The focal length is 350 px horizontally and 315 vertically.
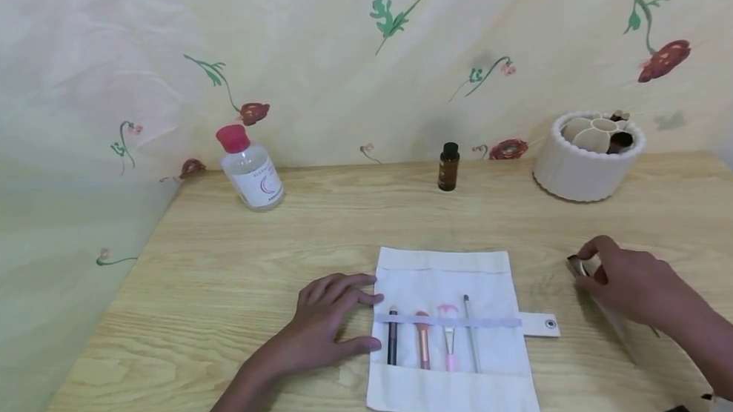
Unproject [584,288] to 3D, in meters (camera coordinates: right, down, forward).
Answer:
(0.273, 0.114, 0.450)

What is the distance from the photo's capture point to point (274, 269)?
0.562m

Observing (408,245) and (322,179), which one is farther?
(322,179)

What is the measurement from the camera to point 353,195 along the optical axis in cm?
64.8

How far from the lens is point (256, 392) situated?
1.259 feet

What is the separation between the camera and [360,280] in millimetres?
499

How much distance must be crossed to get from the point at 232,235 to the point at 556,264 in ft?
1.696

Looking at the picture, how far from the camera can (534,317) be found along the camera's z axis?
0.455m

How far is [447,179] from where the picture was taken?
1.991 ft

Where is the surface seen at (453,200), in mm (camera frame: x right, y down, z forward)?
(151, -11, 610)

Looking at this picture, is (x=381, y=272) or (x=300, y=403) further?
(x=381, y=272)

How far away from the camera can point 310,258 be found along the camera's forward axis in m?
0.565

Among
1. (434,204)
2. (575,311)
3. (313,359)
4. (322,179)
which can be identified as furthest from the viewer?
(322,179)

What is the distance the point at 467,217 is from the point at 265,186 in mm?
346

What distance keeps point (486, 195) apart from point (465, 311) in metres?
0.234

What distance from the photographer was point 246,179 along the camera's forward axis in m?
0.574

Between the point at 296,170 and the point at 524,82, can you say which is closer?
the point at 524,82

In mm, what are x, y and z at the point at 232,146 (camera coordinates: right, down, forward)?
(-209, -102, 536)

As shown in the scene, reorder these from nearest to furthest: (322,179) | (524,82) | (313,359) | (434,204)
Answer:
1. (313,359)
2. (524,82)
3. (434,204)
4. (322,179)

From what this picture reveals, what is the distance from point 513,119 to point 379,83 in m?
0.242

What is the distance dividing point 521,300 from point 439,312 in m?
0.114

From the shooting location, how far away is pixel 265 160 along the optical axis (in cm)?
57.7

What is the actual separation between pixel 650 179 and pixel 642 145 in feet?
0.388
